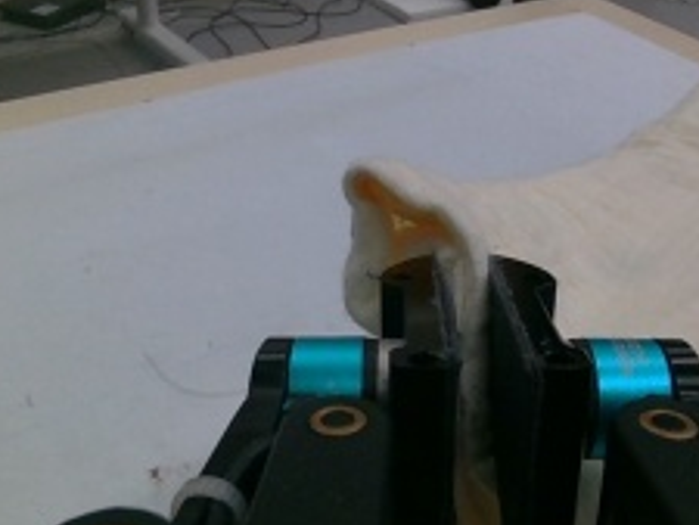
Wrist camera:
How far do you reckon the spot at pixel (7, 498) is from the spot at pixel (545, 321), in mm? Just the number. 197
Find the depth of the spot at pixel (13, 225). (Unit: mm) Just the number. 320
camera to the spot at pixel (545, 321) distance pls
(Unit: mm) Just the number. 86
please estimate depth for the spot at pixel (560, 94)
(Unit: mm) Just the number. 458
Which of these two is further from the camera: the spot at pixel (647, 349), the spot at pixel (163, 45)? spot at pixel (163, 45)
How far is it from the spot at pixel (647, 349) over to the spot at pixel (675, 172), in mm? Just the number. 151
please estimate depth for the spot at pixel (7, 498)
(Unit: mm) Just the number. 216
